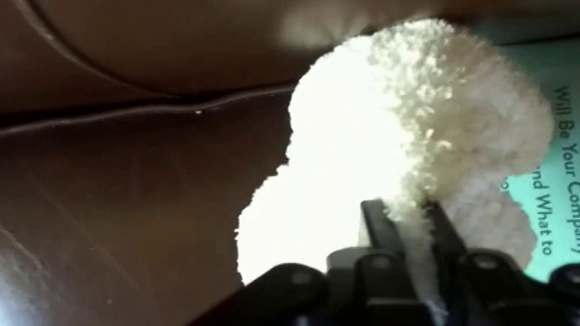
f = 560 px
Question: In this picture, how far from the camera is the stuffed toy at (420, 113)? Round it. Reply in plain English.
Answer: The depth of the stuffed toy at (420, 113) is 17cm.

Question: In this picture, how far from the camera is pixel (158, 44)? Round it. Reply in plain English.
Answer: The depth of pixel (158, 44) is 20cm.

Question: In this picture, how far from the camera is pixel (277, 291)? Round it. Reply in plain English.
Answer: The depth of pixel (277, 291) is 11cm.

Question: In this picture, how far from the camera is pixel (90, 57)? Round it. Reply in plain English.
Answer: The depth of pixel (90, 57) is 20cm.

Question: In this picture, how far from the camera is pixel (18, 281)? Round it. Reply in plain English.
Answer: The depth of pixel (18, 281) is 36cm.

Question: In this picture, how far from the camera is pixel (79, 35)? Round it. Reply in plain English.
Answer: The depth of pixel (79, 35) is 19cm.

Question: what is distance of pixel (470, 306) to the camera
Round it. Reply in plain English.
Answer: Looking through the camera, pixel (470, 306) is about 11cm away.

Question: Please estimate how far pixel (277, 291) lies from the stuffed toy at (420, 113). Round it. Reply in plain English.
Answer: The actual distance between pixel (277, 291) and the stuffed toy at (420, 113) is close to 8cm.

